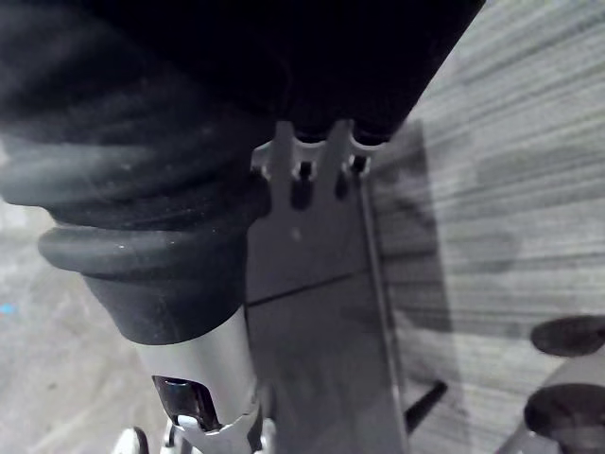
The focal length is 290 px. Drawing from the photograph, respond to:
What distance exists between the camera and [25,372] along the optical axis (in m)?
0.464

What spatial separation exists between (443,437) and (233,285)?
0.861m

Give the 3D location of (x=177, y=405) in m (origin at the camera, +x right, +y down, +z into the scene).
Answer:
(-0.032, 0.044, 0.076)

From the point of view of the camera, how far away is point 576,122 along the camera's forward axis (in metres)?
0.437

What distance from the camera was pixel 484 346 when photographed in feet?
1.926

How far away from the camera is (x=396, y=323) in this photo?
74.0 centimetres

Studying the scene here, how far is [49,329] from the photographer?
481mm

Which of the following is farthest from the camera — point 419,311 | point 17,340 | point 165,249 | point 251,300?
point 419,311

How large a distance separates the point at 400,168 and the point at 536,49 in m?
0.296

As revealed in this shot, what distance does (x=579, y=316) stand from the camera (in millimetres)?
465

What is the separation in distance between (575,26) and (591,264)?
36.8cm

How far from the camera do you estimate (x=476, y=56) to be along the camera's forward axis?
52.2cm

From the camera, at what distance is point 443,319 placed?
643mm

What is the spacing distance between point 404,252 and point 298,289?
0.406 meters

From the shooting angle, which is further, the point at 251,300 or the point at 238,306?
the point at 251,300

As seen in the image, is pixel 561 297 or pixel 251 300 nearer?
pixel 251 300

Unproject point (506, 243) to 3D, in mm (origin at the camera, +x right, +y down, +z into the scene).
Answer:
(392, 10, 533)

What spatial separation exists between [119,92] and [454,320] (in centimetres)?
72.2

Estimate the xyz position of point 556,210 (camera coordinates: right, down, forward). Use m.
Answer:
(0.431, -0.046, 0.471)

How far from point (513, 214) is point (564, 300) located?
16.5 centimetres

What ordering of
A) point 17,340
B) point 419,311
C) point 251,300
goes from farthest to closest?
point 419,311 > point 17,340 > point 251,300

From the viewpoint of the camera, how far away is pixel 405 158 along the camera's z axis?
65.8 cm

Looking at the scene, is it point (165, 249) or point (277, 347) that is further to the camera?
point (277, 347)
